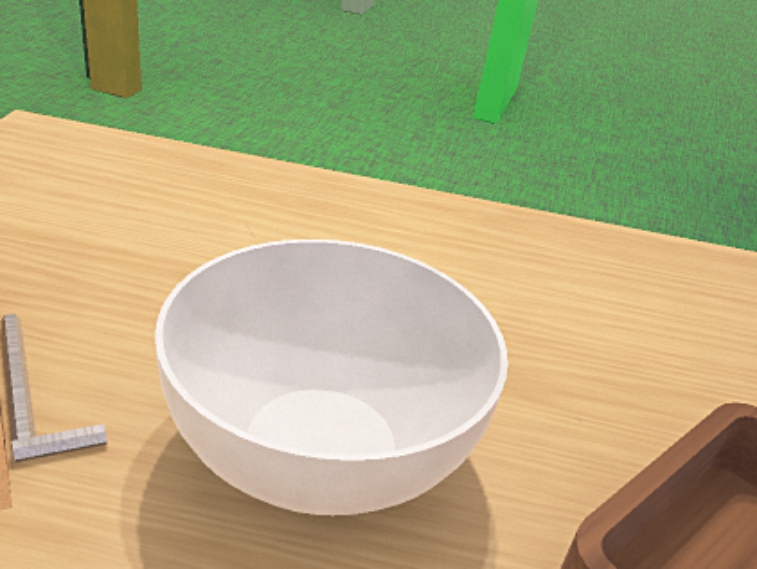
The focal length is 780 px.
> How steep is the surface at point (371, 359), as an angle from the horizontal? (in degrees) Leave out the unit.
44
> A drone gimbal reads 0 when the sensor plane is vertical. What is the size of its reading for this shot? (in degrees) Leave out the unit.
34
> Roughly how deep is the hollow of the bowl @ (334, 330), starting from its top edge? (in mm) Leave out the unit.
53
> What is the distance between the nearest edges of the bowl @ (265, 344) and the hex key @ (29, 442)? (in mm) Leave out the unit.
31
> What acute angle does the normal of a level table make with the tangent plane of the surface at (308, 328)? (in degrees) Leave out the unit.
37
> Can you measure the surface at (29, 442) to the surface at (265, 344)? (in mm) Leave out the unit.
95
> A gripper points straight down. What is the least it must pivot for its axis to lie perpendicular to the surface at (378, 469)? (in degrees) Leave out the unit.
89
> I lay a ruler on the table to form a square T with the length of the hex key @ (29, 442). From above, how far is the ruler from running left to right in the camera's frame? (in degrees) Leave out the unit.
29
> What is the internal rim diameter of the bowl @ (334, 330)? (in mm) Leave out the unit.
114
